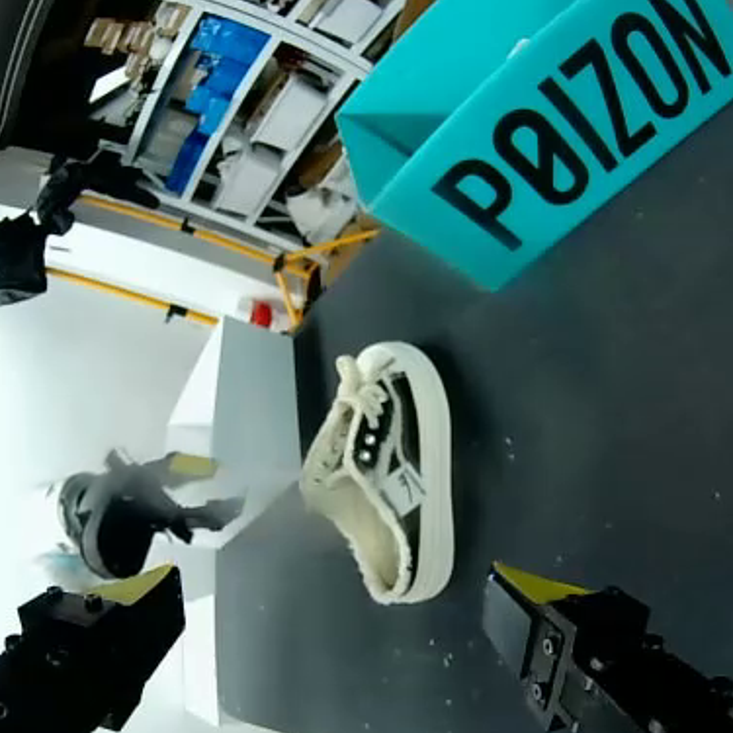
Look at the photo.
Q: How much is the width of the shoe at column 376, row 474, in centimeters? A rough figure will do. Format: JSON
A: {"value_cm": 14}
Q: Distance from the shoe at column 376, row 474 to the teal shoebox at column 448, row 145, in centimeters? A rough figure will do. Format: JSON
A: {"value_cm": 26}
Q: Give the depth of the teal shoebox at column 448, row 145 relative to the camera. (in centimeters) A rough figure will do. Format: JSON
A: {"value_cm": 23}
